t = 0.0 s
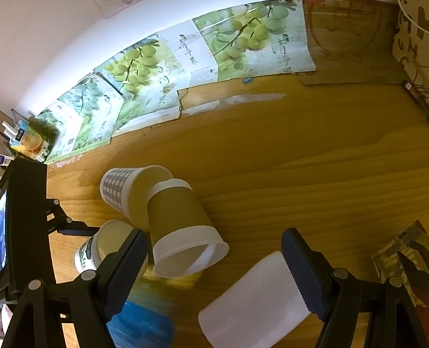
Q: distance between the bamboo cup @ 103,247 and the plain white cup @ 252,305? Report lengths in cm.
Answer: around 15.3 centimetres
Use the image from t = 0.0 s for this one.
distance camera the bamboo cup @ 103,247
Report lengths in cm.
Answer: around 18.3 centimetres
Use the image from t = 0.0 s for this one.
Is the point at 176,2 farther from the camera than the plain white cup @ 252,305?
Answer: yes
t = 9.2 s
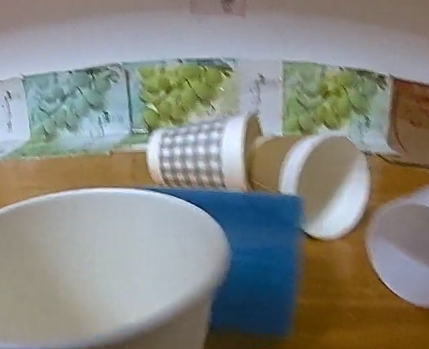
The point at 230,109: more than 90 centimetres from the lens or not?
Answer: no
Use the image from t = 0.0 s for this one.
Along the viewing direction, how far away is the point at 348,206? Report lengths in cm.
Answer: around 17.2 centimetres
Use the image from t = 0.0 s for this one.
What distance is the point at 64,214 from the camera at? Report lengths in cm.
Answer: around 19.4 centimetres
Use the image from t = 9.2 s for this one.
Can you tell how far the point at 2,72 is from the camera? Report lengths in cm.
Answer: around 54.0 centimetres
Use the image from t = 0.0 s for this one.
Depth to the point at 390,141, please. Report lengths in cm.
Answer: around 17.4 centimetres
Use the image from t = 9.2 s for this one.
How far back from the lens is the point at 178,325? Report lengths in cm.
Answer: around 6.9 centimetres
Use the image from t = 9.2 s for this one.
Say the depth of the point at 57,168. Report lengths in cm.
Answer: around 42.3 centimetres
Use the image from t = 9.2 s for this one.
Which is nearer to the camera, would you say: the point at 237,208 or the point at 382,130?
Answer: the point at 237,208
